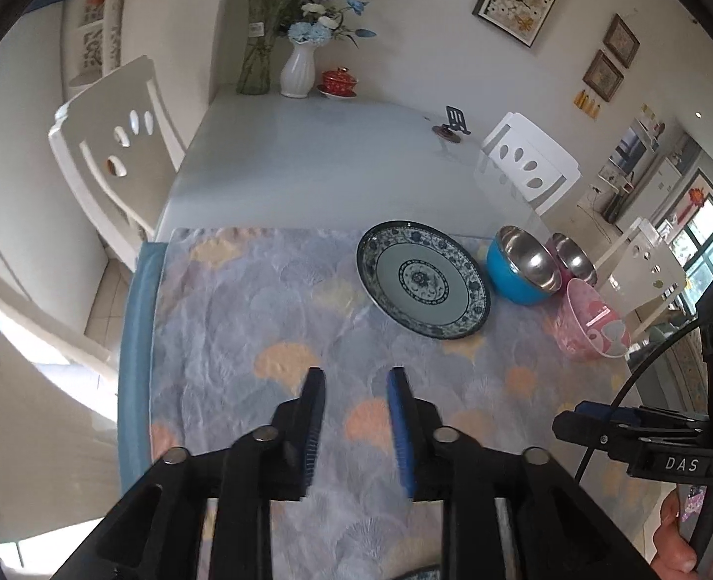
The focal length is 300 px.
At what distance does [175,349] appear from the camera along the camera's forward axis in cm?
22.9

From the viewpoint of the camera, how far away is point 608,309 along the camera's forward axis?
1.210 ft

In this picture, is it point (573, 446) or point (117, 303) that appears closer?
point (573, 446)

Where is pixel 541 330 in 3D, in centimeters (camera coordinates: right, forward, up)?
(26.8, 37.9, -5.6)

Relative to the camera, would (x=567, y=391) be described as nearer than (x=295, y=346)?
No

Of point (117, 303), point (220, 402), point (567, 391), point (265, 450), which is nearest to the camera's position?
point (265, 450)

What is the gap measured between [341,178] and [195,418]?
40.6cm

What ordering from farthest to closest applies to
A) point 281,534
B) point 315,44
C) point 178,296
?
1. point 315,44
2. point 178,296
3. point 281,534

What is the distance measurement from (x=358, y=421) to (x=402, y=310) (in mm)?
134

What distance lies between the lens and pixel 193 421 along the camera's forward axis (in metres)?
0.199

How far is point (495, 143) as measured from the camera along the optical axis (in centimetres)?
86.0

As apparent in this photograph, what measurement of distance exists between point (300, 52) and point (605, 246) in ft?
14.956

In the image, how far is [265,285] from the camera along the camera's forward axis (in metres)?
0.298

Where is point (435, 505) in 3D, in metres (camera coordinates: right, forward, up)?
(0.069, 0.207, -0.185)

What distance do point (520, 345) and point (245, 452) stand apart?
0.372m

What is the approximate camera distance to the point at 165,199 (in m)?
0.491

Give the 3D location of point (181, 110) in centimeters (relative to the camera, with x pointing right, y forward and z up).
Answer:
(-42.2, 55.1, 43.8)

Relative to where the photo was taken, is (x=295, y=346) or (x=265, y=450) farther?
(x=295, y=346)

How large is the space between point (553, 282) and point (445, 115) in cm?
82.2

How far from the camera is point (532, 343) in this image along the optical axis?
0.359 m

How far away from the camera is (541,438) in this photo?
0.271 meters

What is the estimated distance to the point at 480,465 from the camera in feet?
0.206

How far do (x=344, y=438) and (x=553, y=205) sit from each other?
796 millimetres
